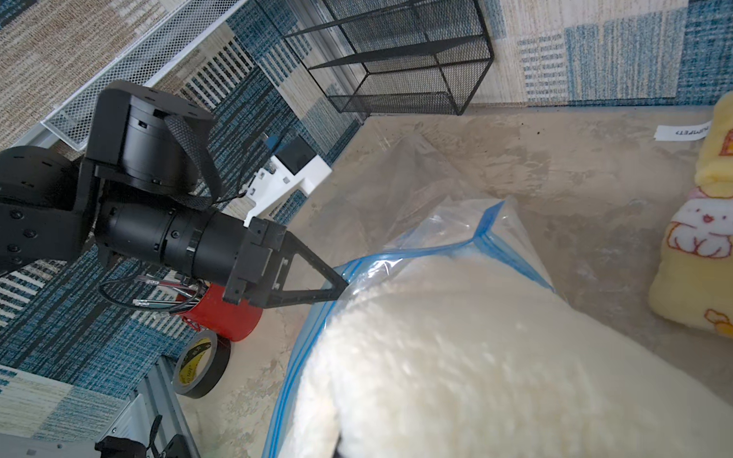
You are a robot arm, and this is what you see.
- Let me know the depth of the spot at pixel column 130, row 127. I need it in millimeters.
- 235 mm.
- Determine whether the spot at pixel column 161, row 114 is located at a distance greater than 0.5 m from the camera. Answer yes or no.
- No.
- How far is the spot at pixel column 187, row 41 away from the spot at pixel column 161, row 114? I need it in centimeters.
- 43.2 cm.
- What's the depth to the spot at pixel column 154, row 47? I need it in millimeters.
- 558 mm.
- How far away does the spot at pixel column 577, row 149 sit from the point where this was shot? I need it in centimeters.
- 45.3 cm.
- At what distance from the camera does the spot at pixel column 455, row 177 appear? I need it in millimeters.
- 545 mm.
